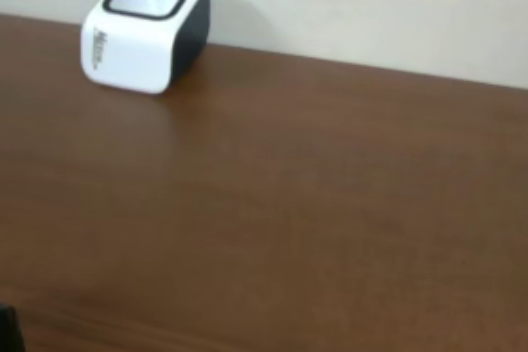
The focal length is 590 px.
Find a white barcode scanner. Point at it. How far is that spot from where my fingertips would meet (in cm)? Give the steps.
Where the fingertips would meet: at (302, 335), depth ≈ 9.5 cm
White barcode scanner: at (148, 24), depth ≈ 51.8 cm
Forward = object depth - fingertip depth = 51.8 - 9.5 = 42.3 cm
Right of the fingertips ≈ -13.8 cm
Down from the fingertips ≈ -12.1 cm
Total distance = sqrt(forward^2 + right^2 + down^2) = sqrt(42.3^2 + (-13.8)^2 + (-12.1)^2) = 46.1 cm
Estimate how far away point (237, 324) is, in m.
0.315
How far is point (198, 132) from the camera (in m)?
0.489
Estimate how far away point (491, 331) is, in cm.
32.6
